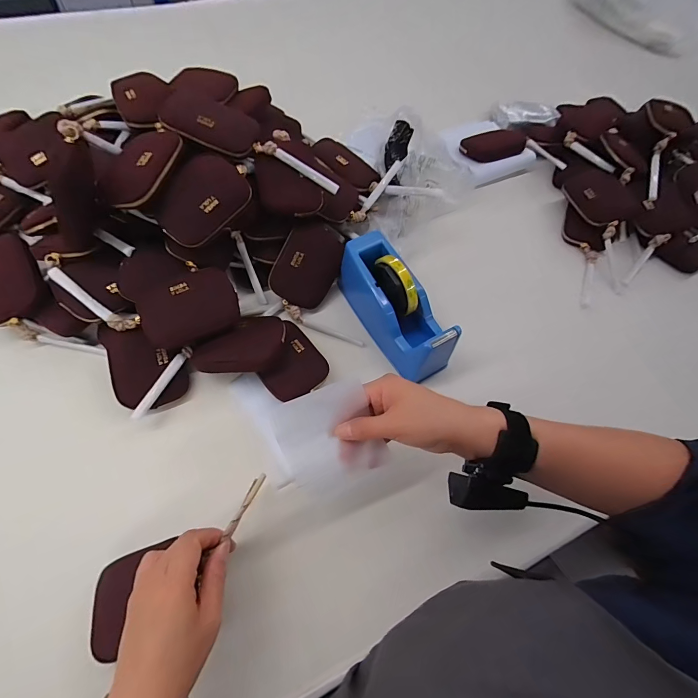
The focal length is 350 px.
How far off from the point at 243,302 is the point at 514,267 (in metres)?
0.62

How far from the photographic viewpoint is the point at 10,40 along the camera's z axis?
2.816 ft

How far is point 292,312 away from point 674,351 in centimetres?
94.3

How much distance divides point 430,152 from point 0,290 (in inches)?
28.03

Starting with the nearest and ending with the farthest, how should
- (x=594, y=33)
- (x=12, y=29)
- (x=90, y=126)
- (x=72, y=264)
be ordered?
(x=72, y=264), (x=90, y=126), (x=12, y=29), (x=594, y=33)

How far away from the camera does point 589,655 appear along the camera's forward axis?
0.20m

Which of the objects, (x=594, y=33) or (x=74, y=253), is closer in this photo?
(x=74, y=253)

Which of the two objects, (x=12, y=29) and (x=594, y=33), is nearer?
(x=12, y=29)

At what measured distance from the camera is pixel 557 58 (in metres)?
1.17

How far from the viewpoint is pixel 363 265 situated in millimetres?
470

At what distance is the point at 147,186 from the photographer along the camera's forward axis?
0.41m

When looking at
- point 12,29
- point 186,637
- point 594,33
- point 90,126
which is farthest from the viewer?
point 594,33

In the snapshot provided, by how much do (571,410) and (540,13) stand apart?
1.39 m

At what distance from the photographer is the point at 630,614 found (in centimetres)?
23.2

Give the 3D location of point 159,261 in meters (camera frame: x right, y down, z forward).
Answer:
(-0.246, -0.113, 0.453)

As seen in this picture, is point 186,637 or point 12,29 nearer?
point 186,637

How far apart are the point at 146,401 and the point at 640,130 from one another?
96.7 cm

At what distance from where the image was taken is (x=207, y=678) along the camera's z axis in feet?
1.06

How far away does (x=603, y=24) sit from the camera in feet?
3.35

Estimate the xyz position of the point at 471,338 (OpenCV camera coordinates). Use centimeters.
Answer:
(45.5, -3.8, 129.9)

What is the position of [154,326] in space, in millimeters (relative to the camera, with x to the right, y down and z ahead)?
(-238, -27, 427)

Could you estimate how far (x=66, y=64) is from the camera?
0.94 m

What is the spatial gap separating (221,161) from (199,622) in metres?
0.49
